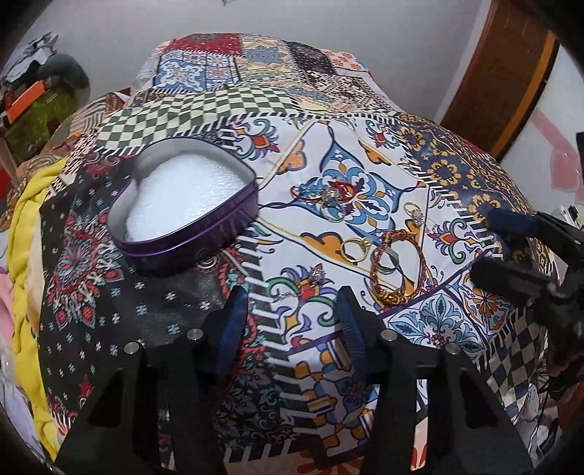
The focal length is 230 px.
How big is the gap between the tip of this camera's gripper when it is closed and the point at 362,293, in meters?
0.04

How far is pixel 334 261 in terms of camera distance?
14.8 centimetres

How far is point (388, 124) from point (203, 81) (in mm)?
434

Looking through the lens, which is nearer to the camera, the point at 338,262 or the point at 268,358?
the point at 268,358

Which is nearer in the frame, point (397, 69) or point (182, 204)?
point (182, 204)

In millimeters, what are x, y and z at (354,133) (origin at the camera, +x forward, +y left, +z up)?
(217, -66, 109)

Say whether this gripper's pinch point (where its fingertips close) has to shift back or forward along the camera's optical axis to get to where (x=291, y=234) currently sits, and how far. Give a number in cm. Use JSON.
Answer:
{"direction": "forward", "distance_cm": 2.5}

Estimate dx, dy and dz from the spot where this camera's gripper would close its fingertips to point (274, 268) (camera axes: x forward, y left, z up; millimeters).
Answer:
(8, 11, 14)

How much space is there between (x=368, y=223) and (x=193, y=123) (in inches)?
7.66

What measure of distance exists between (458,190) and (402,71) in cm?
185.2

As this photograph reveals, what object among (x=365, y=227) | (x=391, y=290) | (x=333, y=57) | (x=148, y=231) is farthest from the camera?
(x=333, y=57)

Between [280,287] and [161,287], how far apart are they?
0.07 metres

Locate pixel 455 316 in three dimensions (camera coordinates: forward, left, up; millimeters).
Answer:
(124, -118, -59)

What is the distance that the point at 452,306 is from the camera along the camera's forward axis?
0.13 meters

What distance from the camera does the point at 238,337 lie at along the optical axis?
0.09m

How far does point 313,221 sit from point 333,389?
11.5 cm

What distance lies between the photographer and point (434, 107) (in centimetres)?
166.0

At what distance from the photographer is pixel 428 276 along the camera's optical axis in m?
0.15

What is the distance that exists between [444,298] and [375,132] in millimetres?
194

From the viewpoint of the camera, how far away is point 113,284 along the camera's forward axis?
0.10 m

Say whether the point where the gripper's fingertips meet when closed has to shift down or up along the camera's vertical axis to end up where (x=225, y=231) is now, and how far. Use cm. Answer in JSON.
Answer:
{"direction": "up", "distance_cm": 3.7}

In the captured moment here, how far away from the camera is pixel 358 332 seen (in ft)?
0.27

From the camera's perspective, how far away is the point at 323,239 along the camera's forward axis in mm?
158

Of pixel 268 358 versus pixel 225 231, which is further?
pixel 225 231

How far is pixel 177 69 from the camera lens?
1.208 feet

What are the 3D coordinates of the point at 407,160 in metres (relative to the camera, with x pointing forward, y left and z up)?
(0.230, -0.136, 0.089)

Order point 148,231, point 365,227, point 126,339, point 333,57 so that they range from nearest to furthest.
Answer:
point 126,339
point 148,231
point 365,227
point 333,57
